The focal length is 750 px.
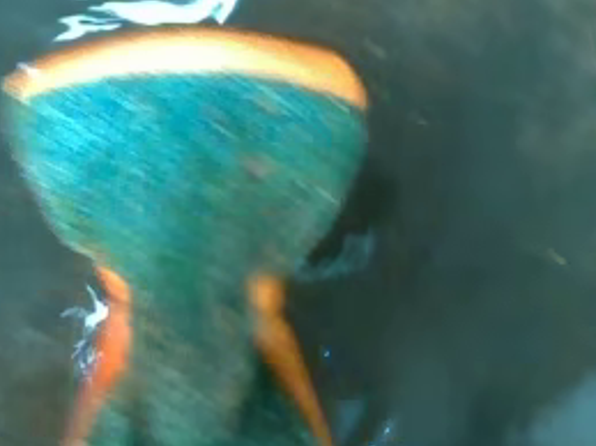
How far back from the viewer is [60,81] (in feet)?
0.346

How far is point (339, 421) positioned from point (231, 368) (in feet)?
0.170

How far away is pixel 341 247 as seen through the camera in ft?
0.503

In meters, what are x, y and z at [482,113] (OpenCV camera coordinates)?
(0.037, -0.022, 0.149)

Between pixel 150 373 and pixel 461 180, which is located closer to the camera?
pixel 150 373

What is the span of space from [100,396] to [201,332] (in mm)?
22

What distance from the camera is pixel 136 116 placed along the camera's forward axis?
108 millimetres

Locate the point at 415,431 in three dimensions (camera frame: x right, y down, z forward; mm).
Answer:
(26, 46, 169)

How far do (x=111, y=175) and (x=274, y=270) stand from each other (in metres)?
0.030

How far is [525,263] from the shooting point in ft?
0.528

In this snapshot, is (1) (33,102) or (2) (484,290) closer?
(1) (33,102)

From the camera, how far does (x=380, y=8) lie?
0.140 m

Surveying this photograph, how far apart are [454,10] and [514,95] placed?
21 millimetres

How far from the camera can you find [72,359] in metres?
0.151

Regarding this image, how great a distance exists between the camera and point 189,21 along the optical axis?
0.135 meters

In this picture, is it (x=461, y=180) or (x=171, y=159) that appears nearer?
(x=171, y=159)

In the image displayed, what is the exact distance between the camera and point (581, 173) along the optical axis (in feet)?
0.514

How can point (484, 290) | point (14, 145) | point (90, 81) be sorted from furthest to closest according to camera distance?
1. point (484, 290)
2. point (14, 145)
3. point (90, 81)

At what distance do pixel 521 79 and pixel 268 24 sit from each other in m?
0.052

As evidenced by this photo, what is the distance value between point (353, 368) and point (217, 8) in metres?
0.080

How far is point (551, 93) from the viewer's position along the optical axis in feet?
0.493

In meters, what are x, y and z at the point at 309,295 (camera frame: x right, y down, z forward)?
(0.002, 0.015, 0.155)

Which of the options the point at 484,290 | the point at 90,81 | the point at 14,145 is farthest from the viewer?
the point at 484,290
